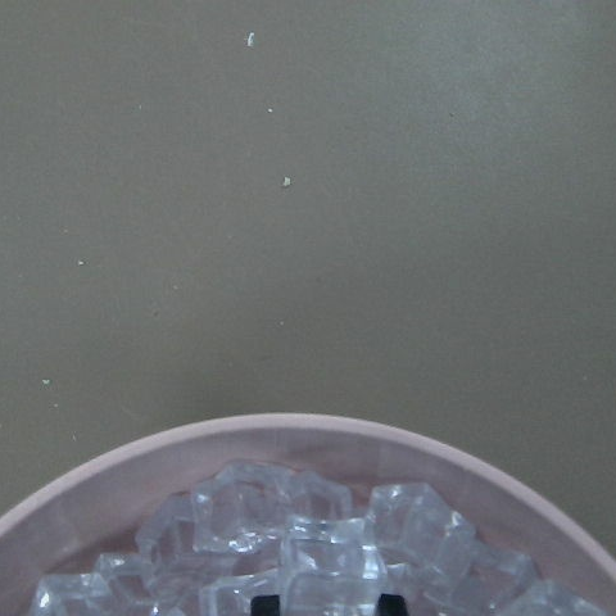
Relative to the ice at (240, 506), which way is the pink bowl at (86, 512) in the photo: right or left?
(A) right
(B) left
Answer:
(B) left
Is the ice more than 6 cm in width?
(A) Yes
(B) No
Answer:
(B) No
